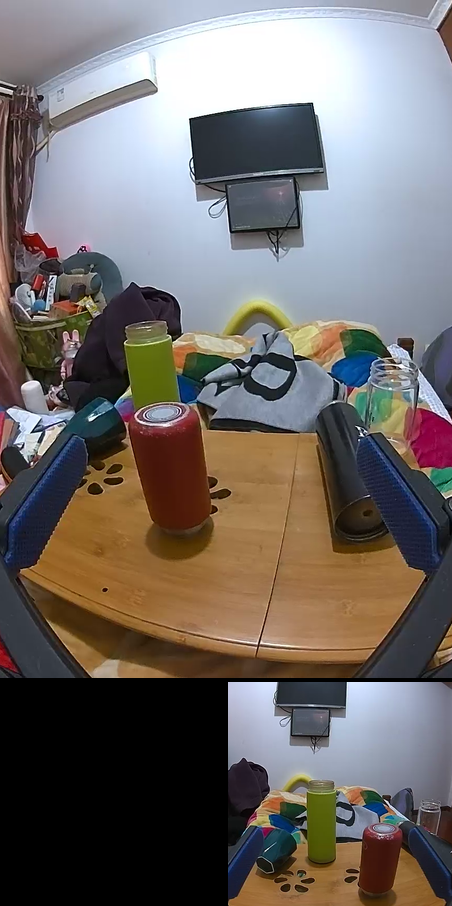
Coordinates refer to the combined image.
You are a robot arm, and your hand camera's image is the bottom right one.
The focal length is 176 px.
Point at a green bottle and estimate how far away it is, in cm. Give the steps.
Pixel: (321, 821)
Endpoints: (306, 822), (336, 822)
Apparent size = 336 - 306 = 30 px
Actual size: about 6.1 cm
Distance = focal length * actual size / apparent size = 176 * 6.1 / 30 = 35.8 cm
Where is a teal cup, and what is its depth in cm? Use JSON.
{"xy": [277, 851], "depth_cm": 30.6}
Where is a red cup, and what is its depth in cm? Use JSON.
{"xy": [379, 859], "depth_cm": 22.2}
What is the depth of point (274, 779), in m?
1.824
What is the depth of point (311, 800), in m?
0.341
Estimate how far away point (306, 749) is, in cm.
183.0
